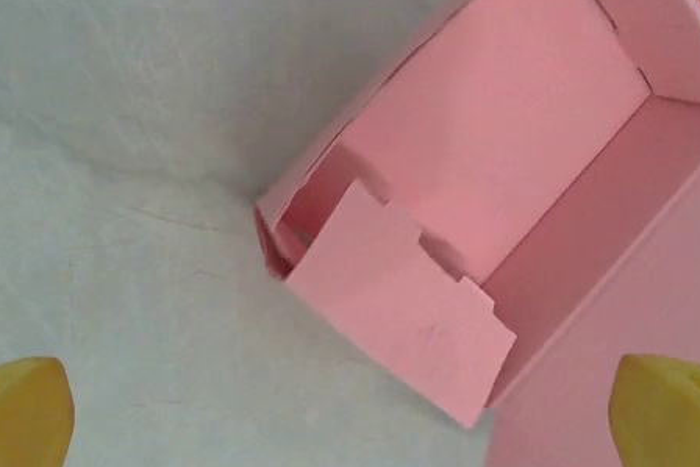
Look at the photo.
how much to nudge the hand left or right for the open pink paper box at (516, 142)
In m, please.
It comes to 0.071m to the right.
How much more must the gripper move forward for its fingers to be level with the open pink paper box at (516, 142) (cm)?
15.2cm.
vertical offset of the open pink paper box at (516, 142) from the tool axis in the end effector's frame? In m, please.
Move the gripper 0.028m down.
